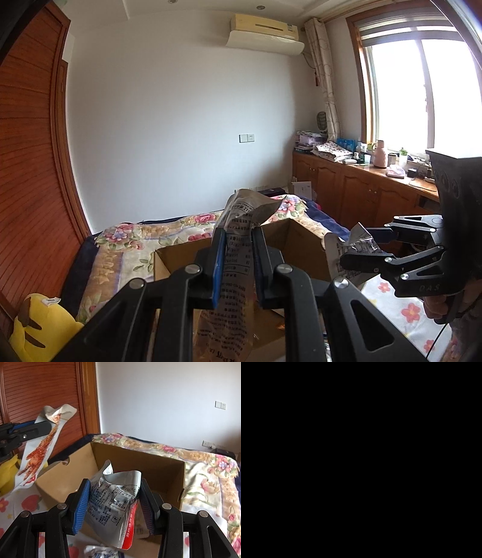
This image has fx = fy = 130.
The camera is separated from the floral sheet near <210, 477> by 768 mm.
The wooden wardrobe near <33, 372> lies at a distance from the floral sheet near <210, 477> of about 1435 mm.
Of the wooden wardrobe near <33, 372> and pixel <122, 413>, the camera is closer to the wooden wardrobe near <33, 372>.
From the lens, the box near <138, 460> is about 368 mm away.
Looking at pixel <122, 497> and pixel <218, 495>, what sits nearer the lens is pixel <122, 497>.
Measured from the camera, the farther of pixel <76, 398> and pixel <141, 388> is pixel <141, 388>.
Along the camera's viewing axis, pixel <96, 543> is 246 mm out.
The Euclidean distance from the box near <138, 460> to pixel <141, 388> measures 1631 mm.
